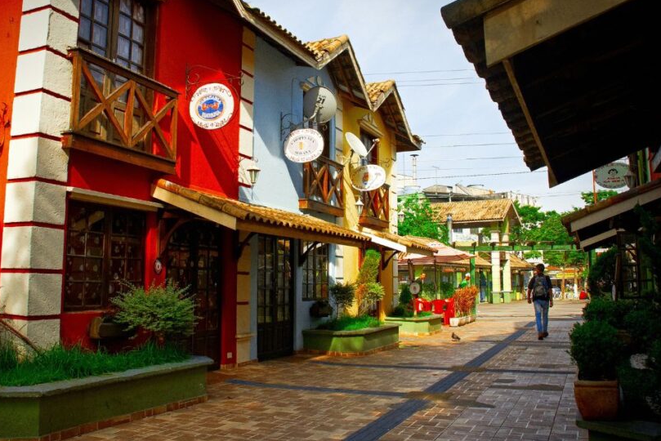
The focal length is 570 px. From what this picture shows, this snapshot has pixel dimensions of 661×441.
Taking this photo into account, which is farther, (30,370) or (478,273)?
(478,273)

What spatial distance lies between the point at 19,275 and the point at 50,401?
168cm

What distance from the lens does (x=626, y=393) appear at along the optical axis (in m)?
4.84

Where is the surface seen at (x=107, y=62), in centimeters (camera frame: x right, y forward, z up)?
(-283, 715, 200)

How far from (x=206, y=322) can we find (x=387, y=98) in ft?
30.6

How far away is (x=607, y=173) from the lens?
14.4 metres

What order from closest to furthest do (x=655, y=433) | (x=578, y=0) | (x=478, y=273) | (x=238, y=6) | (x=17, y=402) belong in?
(x=578, y=0) → (x=655, y=433) → (x=17, y=402) → (x=238, y=6) → (x=478, y=273)

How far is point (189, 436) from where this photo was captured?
18.6ft

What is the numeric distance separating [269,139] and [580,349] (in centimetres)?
785

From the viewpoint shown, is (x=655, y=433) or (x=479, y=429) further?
(x=479, y=429)

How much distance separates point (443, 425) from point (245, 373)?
4168 millimetres

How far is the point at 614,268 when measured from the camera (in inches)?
463

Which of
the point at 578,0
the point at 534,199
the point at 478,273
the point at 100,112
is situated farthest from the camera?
the point at 534,199

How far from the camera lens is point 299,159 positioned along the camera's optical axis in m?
11.3

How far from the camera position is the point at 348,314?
1370 cm

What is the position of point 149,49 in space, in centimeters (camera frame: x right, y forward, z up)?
(-268, 840, 254)

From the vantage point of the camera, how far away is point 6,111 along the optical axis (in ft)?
21.9

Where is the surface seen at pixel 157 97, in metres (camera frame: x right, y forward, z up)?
(-2.51, 8.20, 1.78)

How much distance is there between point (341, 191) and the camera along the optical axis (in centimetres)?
1426

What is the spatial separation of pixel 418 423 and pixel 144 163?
4.79 m

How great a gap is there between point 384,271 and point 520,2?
46.2 feet

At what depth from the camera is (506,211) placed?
4147cm

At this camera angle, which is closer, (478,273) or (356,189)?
(356,189)
